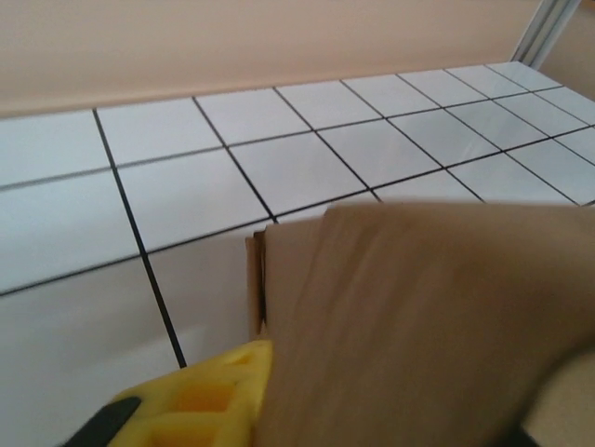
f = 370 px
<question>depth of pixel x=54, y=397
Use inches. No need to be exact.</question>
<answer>7 inches.</answer>
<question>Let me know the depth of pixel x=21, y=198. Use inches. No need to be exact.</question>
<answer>11 inches.</answer>
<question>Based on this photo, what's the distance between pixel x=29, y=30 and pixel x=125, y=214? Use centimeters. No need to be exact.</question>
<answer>20 centimeters.</answer>
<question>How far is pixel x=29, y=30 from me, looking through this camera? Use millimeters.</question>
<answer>325 millimeters.</answer>
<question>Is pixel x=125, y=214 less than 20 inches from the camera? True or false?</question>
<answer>True.</answer>
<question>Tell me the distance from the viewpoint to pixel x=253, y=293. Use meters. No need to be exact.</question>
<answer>0.24 meters.</answer>
